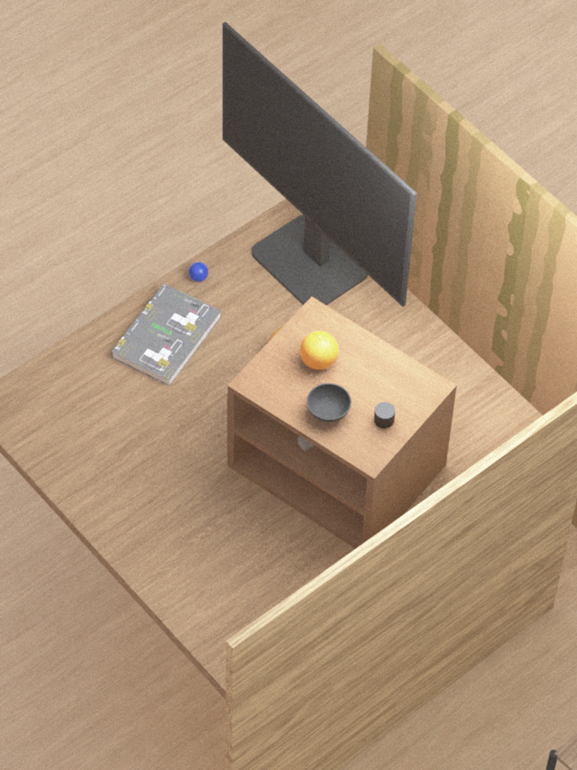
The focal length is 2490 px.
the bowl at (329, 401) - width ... 0.3 ft.
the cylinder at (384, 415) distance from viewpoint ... 15.6 ft.
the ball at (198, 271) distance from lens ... 17.4 ft.
